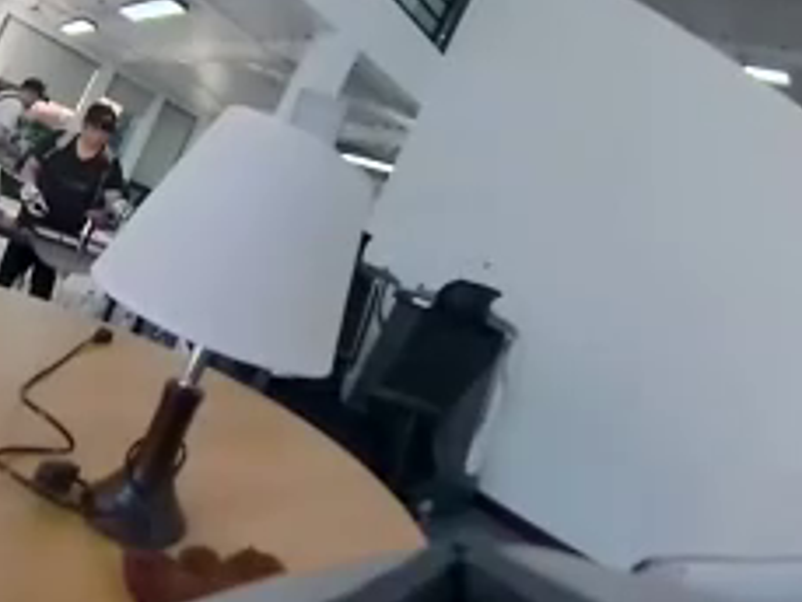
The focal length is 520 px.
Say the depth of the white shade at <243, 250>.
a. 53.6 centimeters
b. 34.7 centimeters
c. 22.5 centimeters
b.
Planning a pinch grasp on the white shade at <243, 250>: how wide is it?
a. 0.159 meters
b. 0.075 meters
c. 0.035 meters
a.
